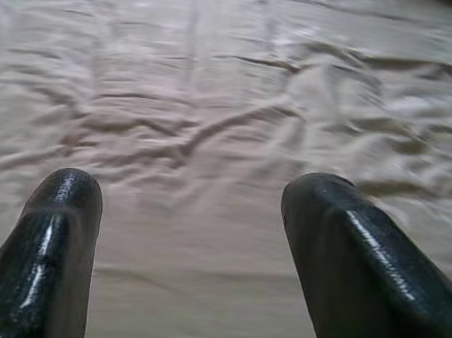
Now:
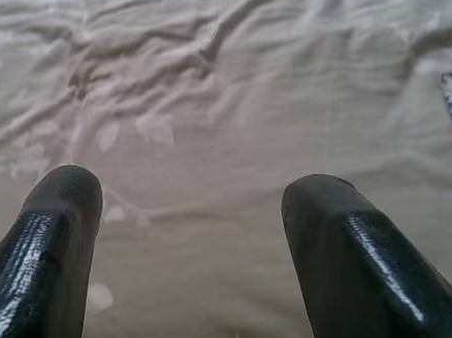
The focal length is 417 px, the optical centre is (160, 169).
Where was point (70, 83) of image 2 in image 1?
[61, 141]
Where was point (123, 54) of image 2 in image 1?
[113, 130]
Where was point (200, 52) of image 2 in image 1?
[179, 146]
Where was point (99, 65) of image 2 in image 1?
[90, 134]
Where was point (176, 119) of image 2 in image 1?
[144, 193]
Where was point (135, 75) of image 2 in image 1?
[119, 150]
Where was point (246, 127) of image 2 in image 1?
[200, 215]
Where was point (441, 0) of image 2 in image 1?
[377, 160]
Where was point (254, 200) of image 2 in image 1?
[192, 276]
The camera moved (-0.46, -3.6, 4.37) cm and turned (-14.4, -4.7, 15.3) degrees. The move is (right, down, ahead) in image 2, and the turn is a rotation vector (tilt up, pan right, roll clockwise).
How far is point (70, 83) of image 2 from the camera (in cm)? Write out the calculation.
In image 1: (61, 141)
Lens distortion: small
Corrected for the turn = (61, 141) rotated by (14.4, 4.7, -15.3) degrees = (75, 58)
Disparity in y = 58 - 83 = -25 px
Pixels from centre = 58 - 169 = -111 px
Depth = (focal length * move down - pixels from centre * move ahead) / disparity = (417 * (-3.6) - (-111) * 4.37) / (-25) = (-1501.2 - (-485.07)) / (-25) = -1016.13 / (-25) = 40.6 cm
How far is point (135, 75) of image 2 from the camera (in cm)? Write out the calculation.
In image 1: (119, 150)
Lens distortion: small
Corrected for the turn = (119, 150) rotated by (14.4, 4.7, -15.3) degrees = (134, 51)
Disparity in y = 51 - 75 = -24 px
Pixels from centre = 51 - 169 = -118 px
Depth = (focal length * move down - pixels from centre * move ahead) / disparity = (417 * (-3.6) - (-118) * 4.37) / (-24) = (-1501.2 - (-515.66)) / (-24) = -985.54 / (-24) = 41.1 cm
